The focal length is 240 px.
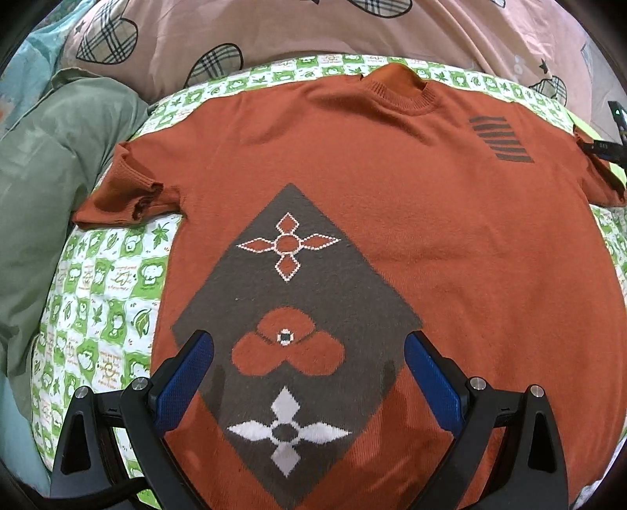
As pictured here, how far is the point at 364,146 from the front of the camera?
221mm

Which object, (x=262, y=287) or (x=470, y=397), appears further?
(x=262, y=287)

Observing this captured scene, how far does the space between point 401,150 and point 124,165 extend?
290mm

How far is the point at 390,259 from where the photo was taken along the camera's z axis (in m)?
0.167

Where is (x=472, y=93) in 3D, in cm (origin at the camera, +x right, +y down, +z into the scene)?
(25.4, -26.4, 24.0)

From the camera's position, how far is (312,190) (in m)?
0.202

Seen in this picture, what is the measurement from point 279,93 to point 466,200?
0.264 m

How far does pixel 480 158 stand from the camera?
201 mm

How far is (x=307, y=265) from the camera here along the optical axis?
0.171 m

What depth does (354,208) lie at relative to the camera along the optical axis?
0.622 ft

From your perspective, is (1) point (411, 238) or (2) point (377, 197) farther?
(2) point (377, 197)

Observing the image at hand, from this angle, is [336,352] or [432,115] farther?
[432,115]

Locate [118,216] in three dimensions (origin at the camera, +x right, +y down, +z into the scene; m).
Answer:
(-0.226, -0.056, 0.217)

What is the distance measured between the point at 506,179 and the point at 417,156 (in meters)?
0.107

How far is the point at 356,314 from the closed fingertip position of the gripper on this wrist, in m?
0.037

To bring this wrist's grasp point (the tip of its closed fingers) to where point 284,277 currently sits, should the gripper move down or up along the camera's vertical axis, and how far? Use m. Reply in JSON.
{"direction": "up", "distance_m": 0.025}

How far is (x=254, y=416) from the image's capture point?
0.412 ft

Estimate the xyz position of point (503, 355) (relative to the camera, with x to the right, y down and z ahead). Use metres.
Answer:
(0.138, 0.065, 0.121)

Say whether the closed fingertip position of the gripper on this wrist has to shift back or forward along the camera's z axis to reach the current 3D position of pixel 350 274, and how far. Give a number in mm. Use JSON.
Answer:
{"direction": "forward", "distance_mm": 35}

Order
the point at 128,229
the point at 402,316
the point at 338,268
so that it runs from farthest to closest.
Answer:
the point at 128,229, the point at 338,268, the point at 402,316

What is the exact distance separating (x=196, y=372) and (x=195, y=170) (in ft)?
0.700

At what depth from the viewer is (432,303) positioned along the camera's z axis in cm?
14.7

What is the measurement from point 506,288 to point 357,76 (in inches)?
12.40

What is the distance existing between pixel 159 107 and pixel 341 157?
1.271 feet

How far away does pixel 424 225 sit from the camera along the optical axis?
17.3cm

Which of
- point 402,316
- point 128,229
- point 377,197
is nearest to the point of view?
point 402,316

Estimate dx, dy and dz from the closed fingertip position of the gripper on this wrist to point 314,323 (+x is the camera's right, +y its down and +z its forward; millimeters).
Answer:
(4, 3, 21)
